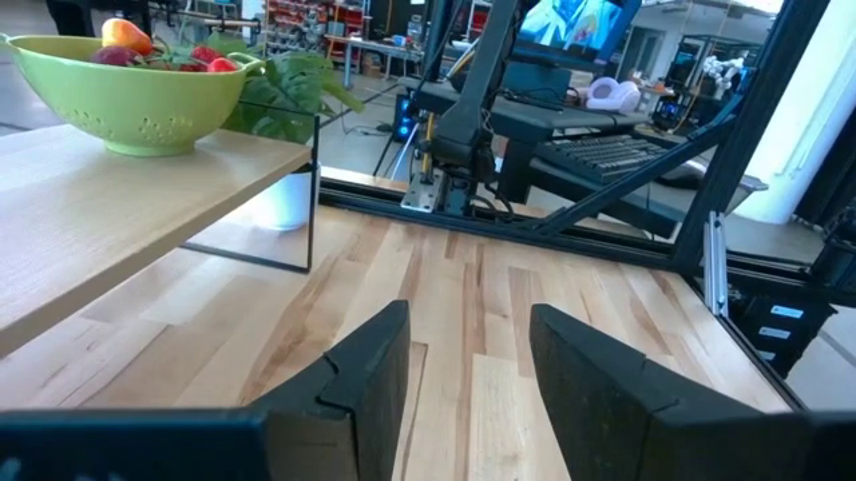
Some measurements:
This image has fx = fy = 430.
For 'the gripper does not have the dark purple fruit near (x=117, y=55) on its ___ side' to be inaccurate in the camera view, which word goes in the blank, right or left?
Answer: Left.
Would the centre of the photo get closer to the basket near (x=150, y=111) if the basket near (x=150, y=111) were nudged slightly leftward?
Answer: No.
